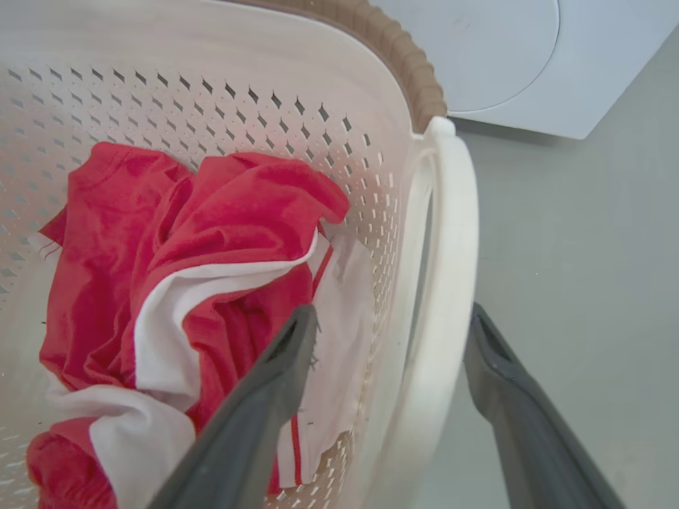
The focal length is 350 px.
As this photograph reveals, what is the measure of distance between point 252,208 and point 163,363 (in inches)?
2.82

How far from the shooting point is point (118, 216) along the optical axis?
0.217 meters

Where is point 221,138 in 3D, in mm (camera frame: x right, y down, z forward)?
(-66, -65, 210)

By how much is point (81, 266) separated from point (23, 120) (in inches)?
3.64

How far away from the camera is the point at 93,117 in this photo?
0.219 m

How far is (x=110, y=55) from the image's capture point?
0.621ft

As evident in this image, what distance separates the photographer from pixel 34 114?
218 mm

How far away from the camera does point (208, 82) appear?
189 millimetres

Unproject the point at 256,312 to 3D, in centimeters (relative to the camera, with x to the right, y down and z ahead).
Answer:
(-3.7, 2.6, 15.9)

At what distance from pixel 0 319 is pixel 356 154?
0.825 ft

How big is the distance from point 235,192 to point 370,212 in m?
0.069

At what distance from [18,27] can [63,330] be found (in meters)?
0.150

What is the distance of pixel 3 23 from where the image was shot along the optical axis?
0.595 ft

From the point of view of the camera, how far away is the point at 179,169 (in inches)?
8.72

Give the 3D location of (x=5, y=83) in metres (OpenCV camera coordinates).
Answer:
(-0.178, -0.091, 0.203)

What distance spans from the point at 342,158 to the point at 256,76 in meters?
0.055

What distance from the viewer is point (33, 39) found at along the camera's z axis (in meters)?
0.186

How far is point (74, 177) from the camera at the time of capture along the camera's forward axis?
8.97 inches

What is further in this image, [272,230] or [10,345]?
[10,345]

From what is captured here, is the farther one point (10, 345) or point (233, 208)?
point (10, 345)
